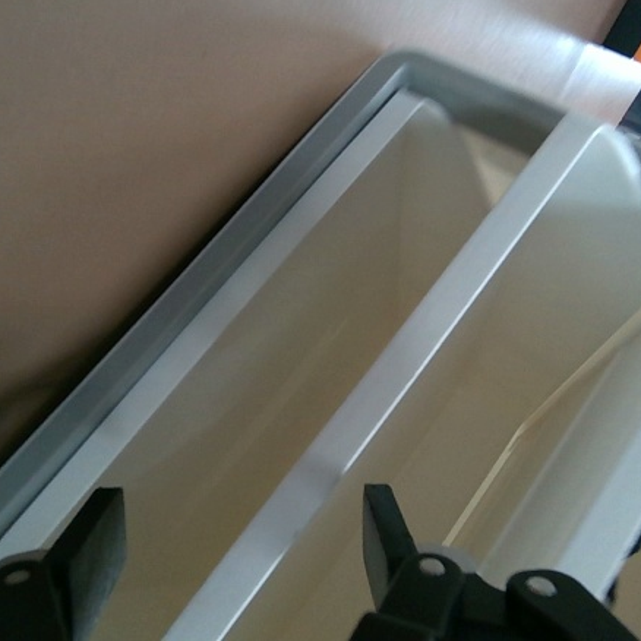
would 0.04m of forward travel leave the gripper short of the drawer at (291, 362)
A) Yes B) No
A) Yes
What side-to-side motion aligns the claw with the drawer at (291, 362), in metres?
0.015m right.
Is the drawer at (291, 362) higher or lower than the gripper's aim point in the wrist camera, and by what distance?
A) 0.028m down B) 0.028m up
B) 0.028m up
